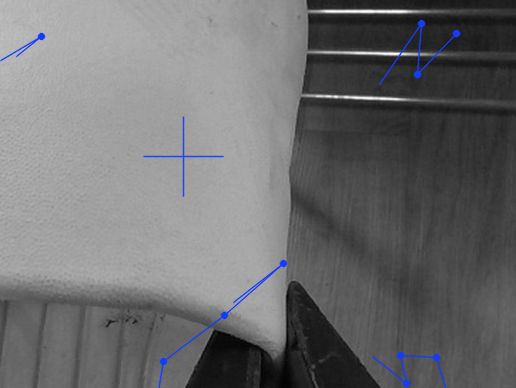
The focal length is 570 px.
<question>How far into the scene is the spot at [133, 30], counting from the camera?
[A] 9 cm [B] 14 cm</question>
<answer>A</answer>
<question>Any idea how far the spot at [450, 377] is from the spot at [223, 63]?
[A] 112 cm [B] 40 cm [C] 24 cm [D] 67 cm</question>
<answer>B</answer>
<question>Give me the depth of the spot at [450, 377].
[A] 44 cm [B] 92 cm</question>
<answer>A</answer>
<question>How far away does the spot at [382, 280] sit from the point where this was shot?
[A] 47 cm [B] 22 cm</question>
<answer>A</answer>
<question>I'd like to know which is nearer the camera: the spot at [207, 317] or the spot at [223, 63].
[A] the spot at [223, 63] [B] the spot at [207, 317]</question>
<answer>B</answer>
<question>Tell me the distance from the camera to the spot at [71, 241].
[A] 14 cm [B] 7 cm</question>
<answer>B</answer>
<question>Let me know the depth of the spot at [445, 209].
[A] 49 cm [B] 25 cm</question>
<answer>A</answer>
